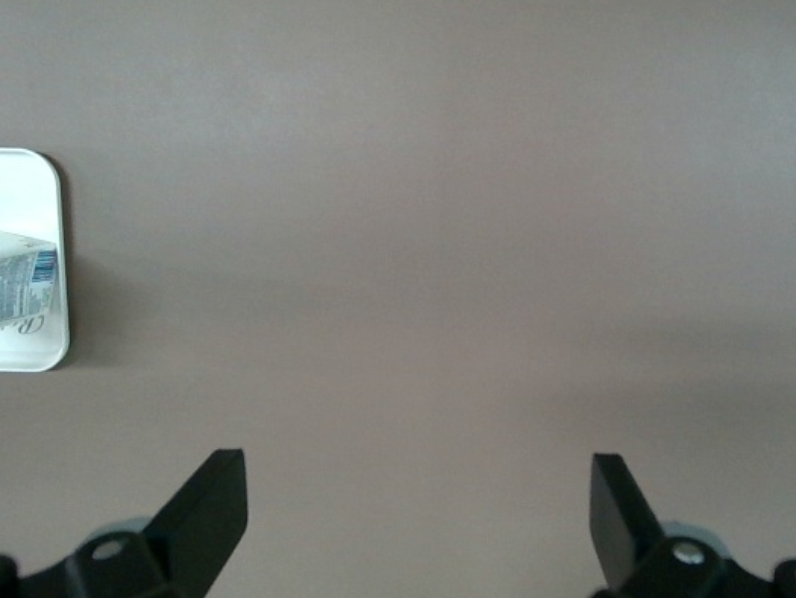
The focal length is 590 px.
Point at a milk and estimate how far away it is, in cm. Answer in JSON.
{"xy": [12, 283], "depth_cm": 52.9}
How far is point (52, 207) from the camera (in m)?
0.567
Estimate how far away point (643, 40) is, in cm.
54.7
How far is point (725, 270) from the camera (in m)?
0.574
